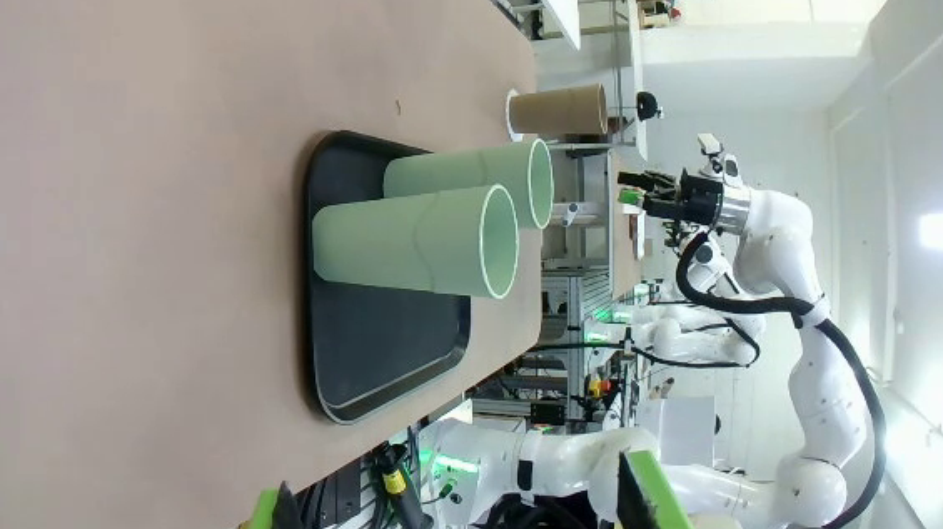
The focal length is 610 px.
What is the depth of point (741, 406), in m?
3.472
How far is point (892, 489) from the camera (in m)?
2.678
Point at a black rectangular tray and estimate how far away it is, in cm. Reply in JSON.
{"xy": [379, 341], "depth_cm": 61.3}
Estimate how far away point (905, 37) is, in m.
2.472
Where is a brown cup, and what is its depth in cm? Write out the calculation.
Pixel: (576, 110)
Endpoints: (510, 119), (605, 108)
Size in the image = √((605 - 510)² + (119 - 108)²) = 96 px
Actual size ≈ 16.2 cm
Depth = focal length × actual size / size in the image = 610 × 16.2 / 96 = 102.9 cm
